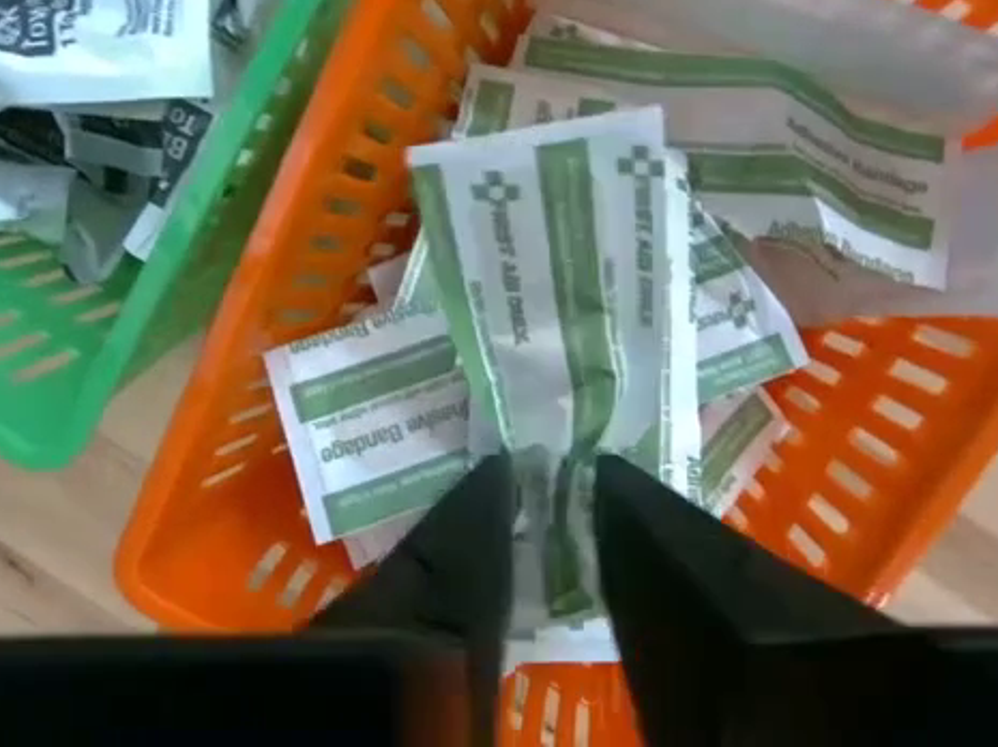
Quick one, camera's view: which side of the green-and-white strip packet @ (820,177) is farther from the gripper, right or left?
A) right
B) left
A
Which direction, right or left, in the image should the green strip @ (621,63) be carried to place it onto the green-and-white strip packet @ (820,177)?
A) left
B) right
B
